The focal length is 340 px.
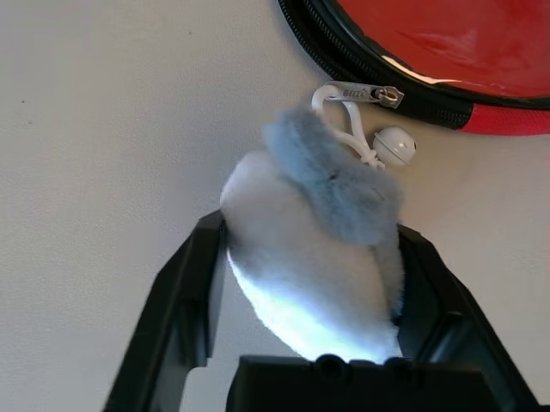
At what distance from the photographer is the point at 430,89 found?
0.165m

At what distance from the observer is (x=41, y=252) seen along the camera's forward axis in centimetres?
18.1

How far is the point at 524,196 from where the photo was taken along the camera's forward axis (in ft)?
0.574

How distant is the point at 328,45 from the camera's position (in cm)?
16.9

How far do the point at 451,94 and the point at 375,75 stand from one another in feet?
0.126

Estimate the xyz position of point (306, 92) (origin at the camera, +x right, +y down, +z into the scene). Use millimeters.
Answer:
(16, -61, 177)

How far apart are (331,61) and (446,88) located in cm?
5.8

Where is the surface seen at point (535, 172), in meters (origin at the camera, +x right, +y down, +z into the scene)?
(0.136, -0.018, 0.175)

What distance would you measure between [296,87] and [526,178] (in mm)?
129

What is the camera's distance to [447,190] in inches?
7.00

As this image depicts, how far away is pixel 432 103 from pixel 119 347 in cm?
20.3

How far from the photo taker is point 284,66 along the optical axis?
0.178m

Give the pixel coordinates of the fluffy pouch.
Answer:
(319, 250)

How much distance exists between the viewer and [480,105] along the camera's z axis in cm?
16.4

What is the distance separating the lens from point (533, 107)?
164 mm
